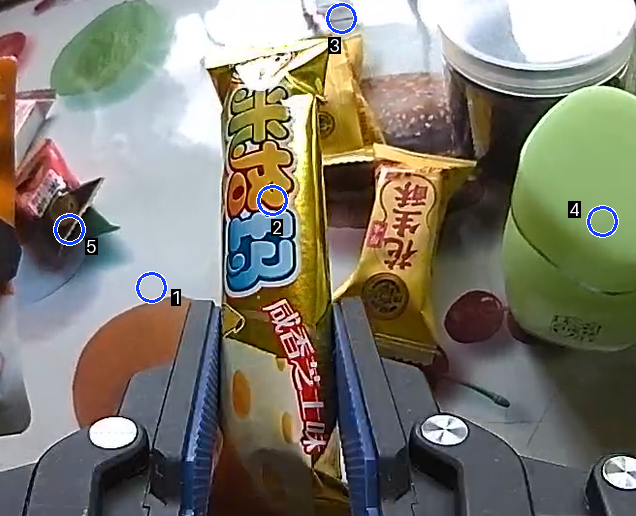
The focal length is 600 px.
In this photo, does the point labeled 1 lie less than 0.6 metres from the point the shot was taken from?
Yep
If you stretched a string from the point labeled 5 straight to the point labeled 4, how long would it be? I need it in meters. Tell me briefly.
It's about 0.205 metres.
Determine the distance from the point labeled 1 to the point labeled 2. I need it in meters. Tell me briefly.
Best guess: 0.118 metres.
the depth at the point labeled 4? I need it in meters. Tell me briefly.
The point labeled 4 sits about 0.127 metres away.
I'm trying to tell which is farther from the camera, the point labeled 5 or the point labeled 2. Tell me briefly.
I think the point labeled 5.
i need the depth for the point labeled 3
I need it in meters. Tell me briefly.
Estimated at 0.291 metres.
